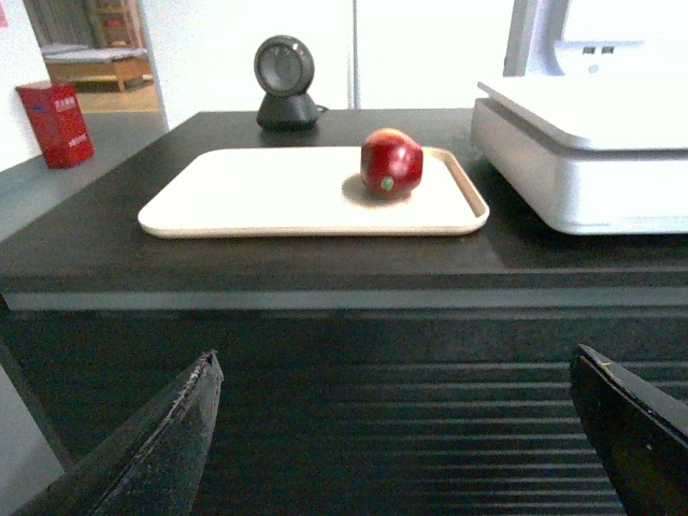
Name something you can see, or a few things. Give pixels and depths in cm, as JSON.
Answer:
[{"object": "round black scanner", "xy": [286, 97], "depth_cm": 67.8}, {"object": "beige tray", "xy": [312, 194], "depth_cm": 44.5}]

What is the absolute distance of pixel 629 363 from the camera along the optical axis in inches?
13.50

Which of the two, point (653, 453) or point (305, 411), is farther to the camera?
point (305, 411)

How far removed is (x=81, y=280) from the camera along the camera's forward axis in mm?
322

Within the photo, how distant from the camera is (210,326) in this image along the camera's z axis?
13.24 inches

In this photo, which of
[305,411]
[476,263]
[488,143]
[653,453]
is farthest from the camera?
[488,143]

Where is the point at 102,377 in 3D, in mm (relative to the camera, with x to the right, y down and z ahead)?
(-213, 94, 362)

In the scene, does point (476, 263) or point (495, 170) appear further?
point (495, 170)

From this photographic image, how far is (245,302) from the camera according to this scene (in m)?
0.332

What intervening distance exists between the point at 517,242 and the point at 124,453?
32.7 centimetres

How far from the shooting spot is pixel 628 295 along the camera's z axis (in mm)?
320

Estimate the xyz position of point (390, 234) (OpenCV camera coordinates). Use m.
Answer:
(0.030, -0.027, 0.363)

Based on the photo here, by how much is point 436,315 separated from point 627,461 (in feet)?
0.805

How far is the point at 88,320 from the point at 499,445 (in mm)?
362

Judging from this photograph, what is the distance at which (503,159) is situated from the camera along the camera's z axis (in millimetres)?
430

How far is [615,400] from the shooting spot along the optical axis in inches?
3.28

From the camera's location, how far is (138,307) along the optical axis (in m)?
0.338

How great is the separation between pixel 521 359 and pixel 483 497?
17.1cm
